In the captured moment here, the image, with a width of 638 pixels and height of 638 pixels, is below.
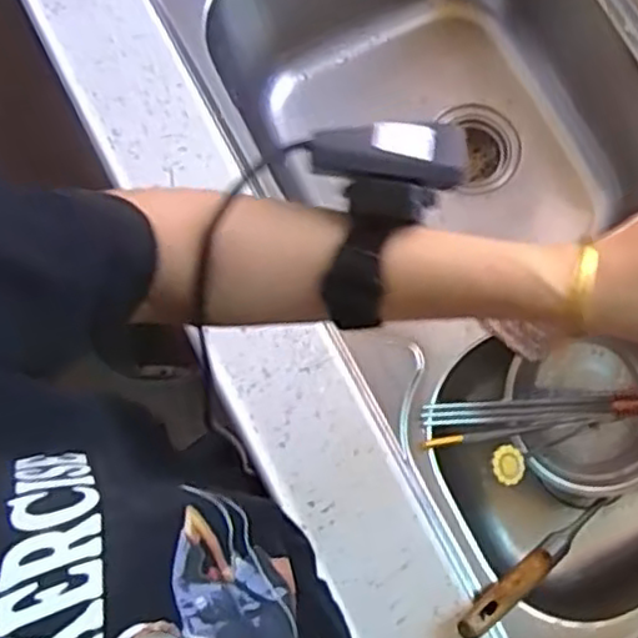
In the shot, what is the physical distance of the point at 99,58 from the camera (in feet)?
2.392

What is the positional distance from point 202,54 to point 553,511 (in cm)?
55.6

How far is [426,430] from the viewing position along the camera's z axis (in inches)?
24.77

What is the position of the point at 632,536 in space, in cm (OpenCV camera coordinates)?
(31.1, 21.7, 71.7)

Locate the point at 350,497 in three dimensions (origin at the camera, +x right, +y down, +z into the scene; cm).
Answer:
(2.7, 14.0, 60.2)

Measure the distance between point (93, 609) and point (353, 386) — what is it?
0.388 metres

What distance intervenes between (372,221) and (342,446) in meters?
0.297

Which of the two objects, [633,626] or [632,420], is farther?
[632,420]

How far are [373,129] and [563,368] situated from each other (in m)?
0.437

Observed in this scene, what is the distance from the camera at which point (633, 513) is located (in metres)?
0.733

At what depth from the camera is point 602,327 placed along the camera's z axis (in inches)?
13.06

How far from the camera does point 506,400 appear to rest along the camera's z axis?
657 mm

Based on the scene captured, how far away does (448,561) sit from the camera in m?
0.584

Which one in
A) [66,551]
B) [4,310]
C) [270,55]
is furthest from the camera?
[270,55]

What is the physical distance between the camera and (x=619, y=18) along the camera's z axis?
0.712 metres

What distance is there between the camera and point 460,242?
34.9 cm

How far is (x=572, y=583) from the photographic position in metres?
0.693

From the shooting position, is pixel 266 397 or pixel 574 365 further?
pixel 574 365

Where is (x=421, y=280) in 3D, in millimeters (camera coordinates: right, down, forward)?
(48, -17, 351)

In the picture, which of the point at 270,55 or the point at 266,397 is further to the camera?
the point at 270,55

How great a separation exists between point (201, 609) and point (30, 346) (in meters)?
0.127

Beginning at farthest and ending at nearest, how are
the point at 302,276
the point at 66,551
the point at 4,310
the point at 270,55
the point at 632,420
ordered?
1. the point at 270,55
2. the point at 632,420
3. the point at 302,276
4. the point at 4,310
5. the point at 66,551

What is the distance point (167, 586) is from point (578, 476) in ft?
1.571
